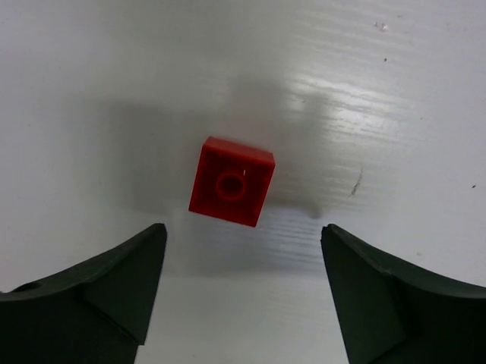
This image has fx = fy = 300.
How far is the small red brick at pixel (231, 182) in front of your fingers, counting only the direction they point? Reply in plain English.

The small red brick at pixel (231, 182) is 0.6 cm ahead.

How far must the arm move sideways so the gripper is aligned with the small red brick at pixel (231, 182)? Reply in plain English.

That's 0.5 cm left.

